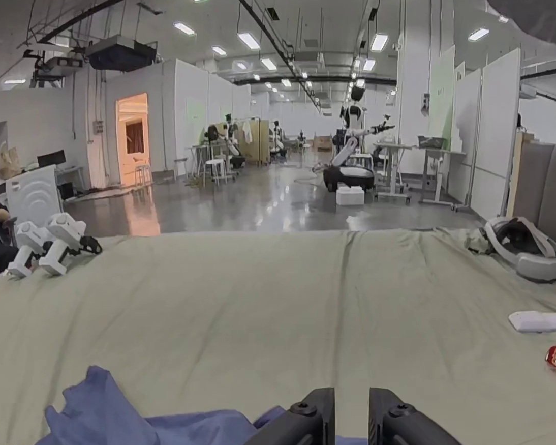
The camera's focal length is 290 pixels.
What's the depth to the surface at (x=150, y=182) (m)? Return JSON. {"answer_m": 6.697}
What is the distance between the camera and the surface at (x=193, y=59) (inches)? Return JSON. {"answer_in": 273.7}
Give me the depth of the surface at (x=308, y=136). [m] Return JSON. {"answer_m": 6.751}
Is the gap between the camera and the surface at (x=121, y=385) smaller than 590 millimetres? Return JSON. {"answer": true}
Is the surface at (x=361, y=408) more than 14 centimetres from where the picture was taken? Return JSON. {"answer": true}
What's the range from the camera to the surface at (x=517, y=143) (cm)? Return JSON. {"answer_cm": 75.3}
